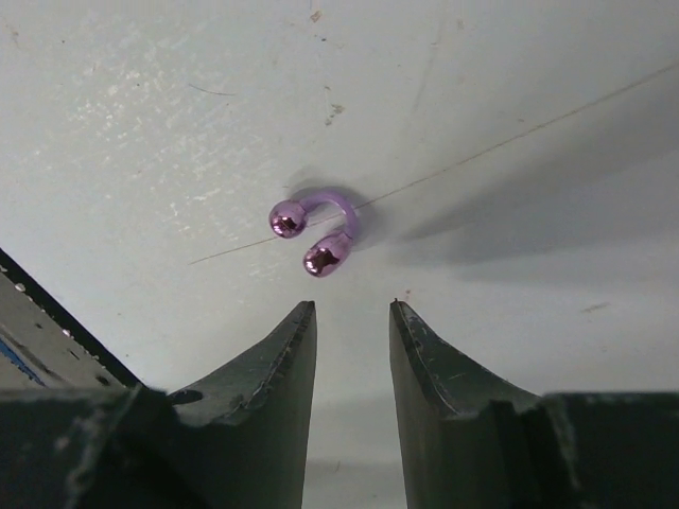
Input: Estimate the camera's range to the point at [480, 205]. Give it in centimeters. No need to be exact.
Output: 14 cm
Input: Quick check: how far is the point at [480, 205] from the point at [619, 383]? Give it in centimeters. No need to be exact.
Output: 9 cm
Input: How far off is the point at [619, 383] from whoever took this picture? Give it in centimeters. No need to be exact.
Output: 16 cm
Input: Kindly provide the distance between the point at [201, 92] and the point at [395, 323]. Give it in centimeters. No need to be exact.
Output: 9 cm
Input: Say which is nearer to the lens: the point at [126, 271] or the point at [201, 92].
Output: the point at [201, 92]
